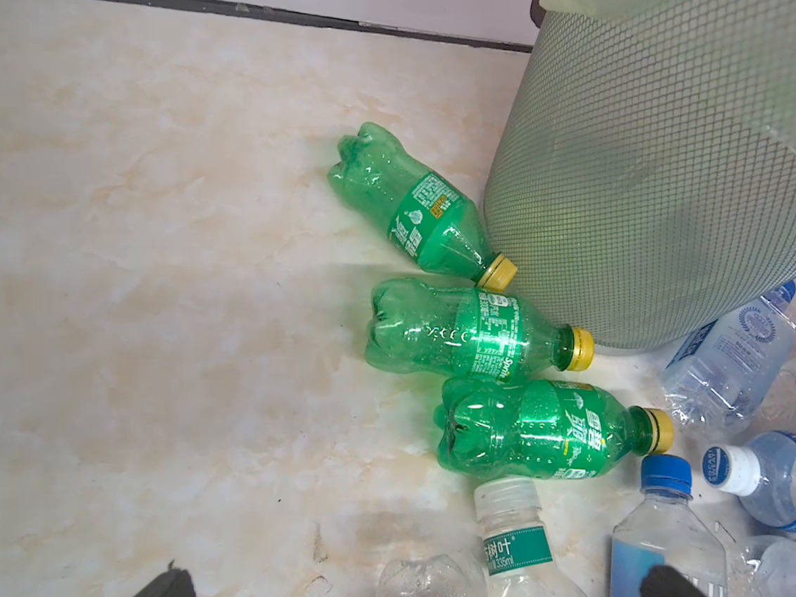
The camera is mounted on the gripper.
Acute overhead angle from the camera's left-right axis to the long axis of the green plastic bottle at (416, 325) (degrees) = 5
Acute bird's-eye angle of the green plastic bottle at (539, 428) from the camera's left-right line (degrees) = 0
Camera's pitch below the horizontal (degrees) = 60
